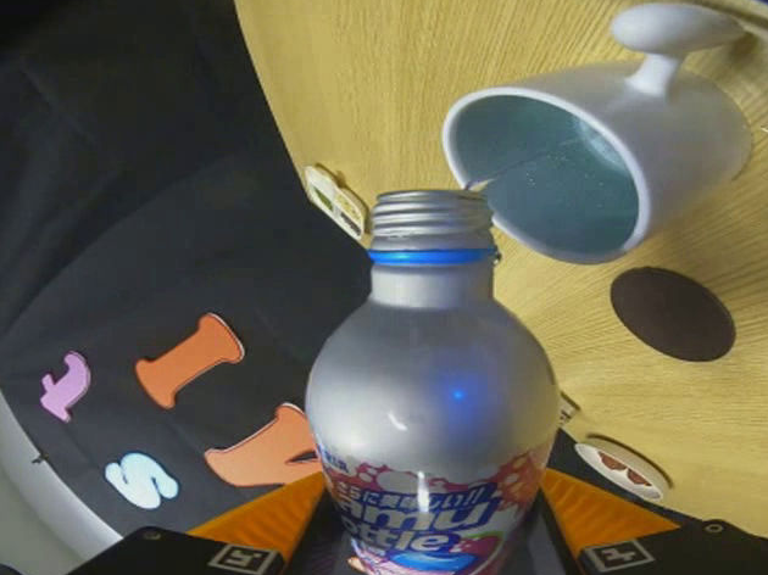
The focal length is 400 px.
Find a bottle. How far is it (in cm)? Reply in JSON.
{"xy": [434, 400], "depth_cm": 7.9}
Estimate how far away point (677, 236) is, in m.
0.132
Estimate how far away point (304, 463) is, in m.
0.627
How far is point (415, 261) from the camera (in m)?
0.083
